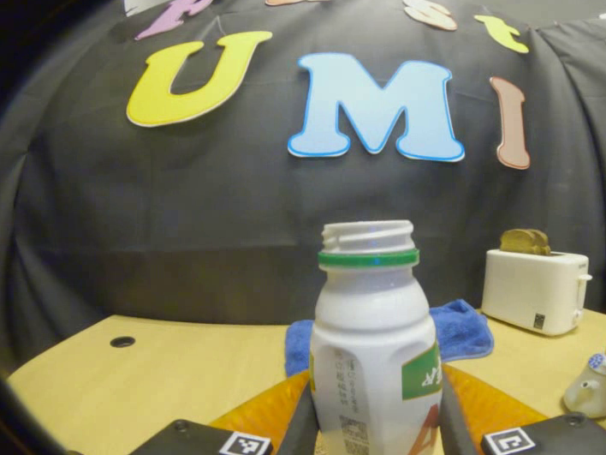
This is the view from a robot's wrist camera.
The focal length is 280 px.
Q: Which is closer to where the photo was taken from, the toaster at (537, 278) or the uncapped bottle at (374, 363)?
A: uncapped bottle
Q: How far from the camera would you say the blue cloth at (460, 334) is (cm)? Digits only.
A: 37.8
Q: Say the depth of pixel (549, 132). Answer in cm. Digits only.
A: 56.8
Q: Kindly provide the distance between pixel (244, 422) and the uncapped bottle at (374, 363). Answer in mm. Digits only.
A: 56
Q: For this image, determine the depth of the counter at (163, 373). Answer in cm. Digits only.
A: 34.9
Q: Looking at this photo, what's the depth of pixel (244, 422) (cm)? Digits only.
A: 7.6
